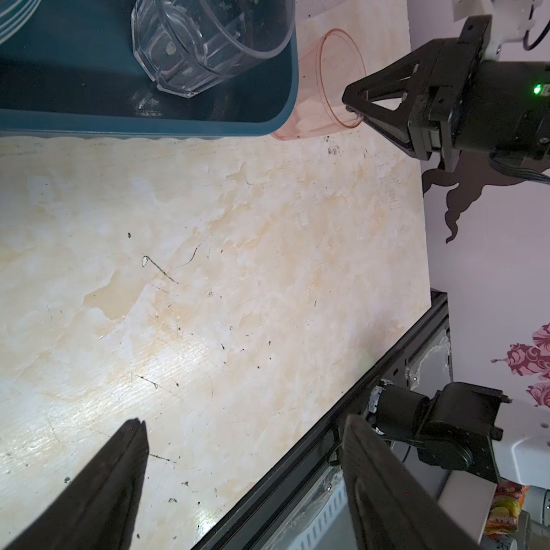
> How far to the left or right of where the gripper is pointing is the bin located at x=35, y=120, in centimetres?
Left: 8.2 centimetres
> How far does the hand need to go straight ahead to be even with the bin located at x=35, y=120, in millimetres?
76 millimetres
